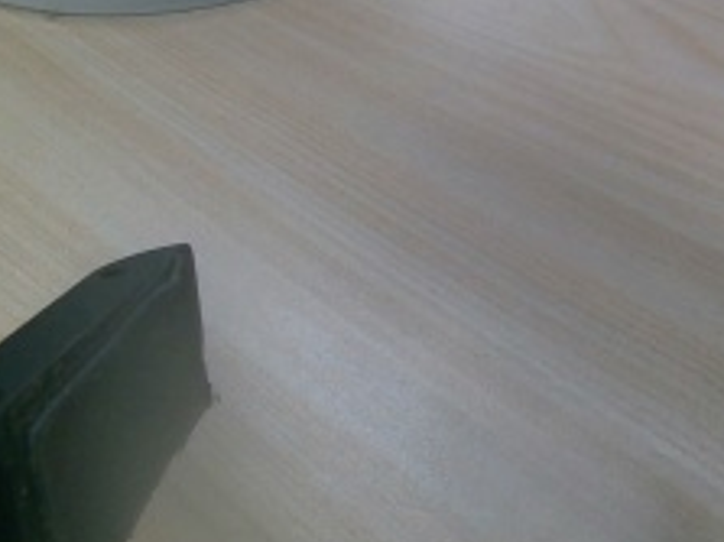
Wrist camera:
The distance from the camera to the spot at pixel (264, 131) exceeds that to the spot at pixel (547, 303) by 3.6 cm.
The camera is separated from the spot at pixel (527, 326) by 14.6 cm.
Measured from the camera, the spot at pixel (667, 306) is 14.5 cm away.
